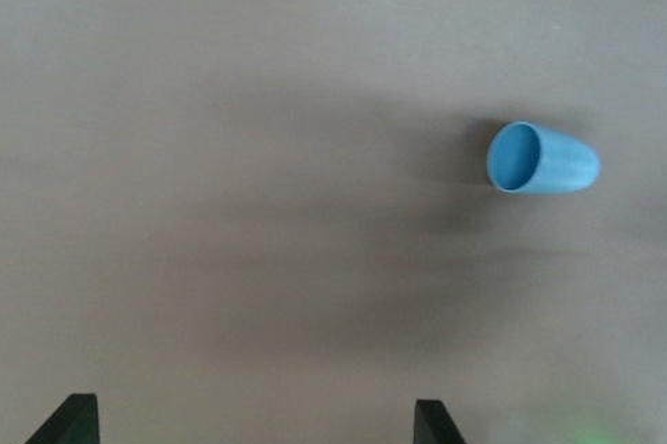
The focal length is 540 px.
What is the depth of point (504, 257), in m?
0.68
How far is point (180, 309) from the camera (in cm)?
58.8
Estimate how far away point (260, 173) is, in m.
0.56
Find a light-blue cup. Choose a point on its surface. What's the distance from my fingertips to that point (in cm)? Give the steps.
Where the fingertips would meet: pixel (257, 428), depth ≈ 16.4 cm
Light-blue cup: pixel (533, 158), depth ≈ 59.5 cm
Forward = object depth - fingertip depth = 59.5 - 16.4 = 43.1 cm
Right of the fingertips ≈ 28.1 cm
Down from the fingertips ≈ -13.7 cm
Straight-line distance = √(forward² + right² + down²) = √(43.1² + 28.1² + (-13.7)²) = 53.2 cm
